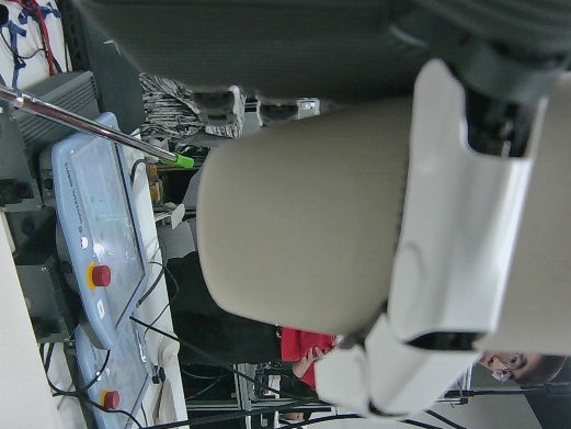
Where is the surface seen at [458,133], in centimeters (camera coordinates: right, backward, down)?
(2.6, -7.7, -1.2)

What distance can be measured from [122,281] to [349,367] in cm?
70.4

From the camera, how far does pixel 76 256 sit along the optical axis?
0.630 m

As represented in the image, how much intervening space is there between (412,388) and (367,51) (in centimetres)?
6.3

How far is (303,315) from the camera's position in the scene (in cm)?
11.4

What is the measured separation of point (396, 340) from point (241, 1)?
64mm

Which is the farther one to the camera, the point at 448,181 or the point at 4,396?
the point at 4,396

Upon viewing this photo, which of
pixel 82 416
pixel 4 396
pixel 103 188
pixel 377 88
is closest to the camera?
pixel 377 88

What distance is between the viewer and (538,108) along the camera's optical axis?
7.5 cm

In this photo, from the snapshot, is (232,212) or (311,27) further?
(232,212)

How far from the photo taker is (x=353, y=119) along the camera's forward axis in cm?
10.9

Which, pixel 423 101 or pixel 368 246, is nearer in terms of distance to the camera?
pixel 423 101

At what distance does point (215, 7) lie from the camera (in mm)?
76

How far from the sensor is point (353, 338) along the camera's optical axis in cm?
11.2

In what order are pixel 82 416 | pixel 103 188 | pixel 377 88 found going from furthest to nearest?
pixel 82 416
pixel 103 188
pixel 377 88

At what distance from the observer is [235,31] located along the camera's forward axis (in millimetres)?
80

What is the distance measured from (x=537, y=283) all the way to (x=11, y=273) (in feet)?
1.735

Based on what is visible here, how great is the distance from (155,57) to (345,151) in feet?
0.136

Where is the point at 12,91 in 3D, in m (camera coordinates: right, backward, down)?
(-0.259, -0.482, -0.117)

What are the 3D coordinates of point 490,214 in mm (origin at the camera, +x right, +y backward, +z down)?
(32, -79, 0)

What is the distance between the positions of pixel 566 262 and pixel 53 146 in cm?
61.0

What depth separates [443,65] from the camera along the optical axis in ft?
0.255

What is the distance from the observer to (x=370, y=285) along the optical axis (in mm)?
104
